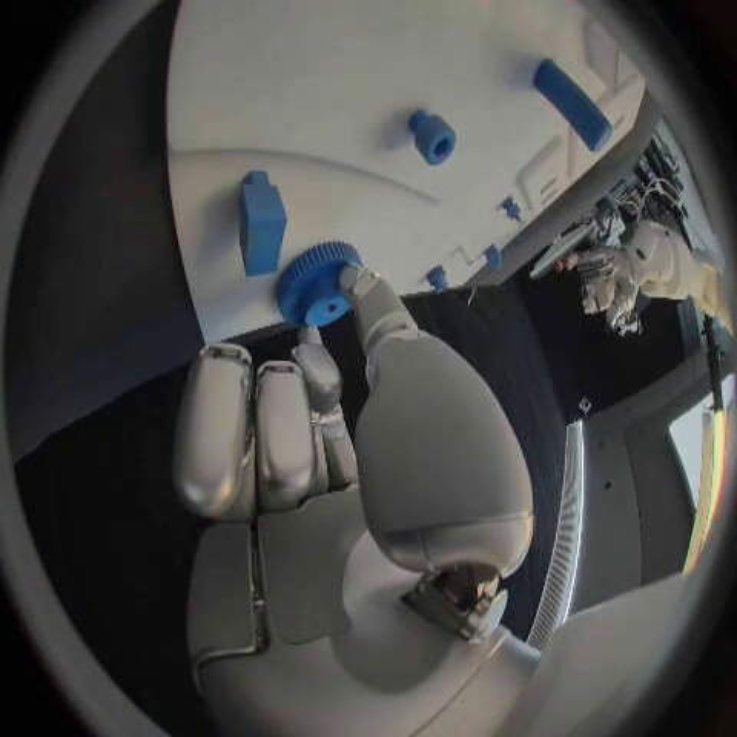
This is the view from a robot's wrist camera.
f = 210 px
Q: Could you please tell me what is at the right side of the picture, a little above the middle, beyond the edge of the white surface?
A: It looks like another robotic hand, pale in colour with several jointed fingers.
Q: Can you tell me whether point (396,206) or point (335,177) is closer to the camera? Use a full sentence.
A: Between point (396,206) and point (335,177), the one that comes first in depth is point (335,177).
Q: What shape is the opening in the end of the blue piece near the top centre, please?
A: The opening looks round.
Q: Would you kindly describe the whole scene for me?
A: A silvery robotic hand is pinching a blue toothed wheel over a white surface, where several other blue parts are spread out. Another robotic hand is visible in the background on the right, and the view is framed by the dark, rounded edge of a wide-angle lens.
Q: Along the viewing direction, how far away is point (386,272)? Report lengths in centimeters. Use a full sentence.
A: Relative to the camera, point (386,272) sits at a depth of 17.4 cm.
Q: please estimate depth for point (412,165)
Report lengths in centimeters. Use a full sentence.
A: Measured from the camera, point (412,165) is 7.1 cm away.
Q: What's the front-to-back distance from the blue block near (261,223) to the point near (318,283), relative to the camera? Report lengths in centimeters. Use a full sentence.
A: The point near (318,283) sits deeper in the scene than the blue block near (261,223), by 6.1 cm.
